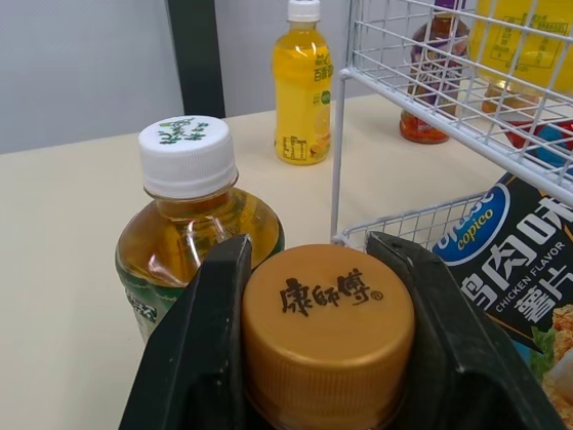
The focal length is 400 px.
Which lies at the greater depth: the spot at pixel (503,223) or the spot at pixel (213,170)?

The spot at pixel (503,223)

Which lies at the greater depth: the brown cap at (326,336) or the spot at pixel (363,200)?

The spot at pixel (363,200)

Which lies at the greater depth: the spot at pixel (540,317) or the spot at pixel (504,218)?

The spot at pixel (504,218)

Which lies at the greater depth: the spot at pixel (450,328) or the spot at pixel (559,237)?

The spot at pixel (559,237)

What distance is there between the spot at pixel (213,170) and the spot at pixel (559,237)?

14.6 cm

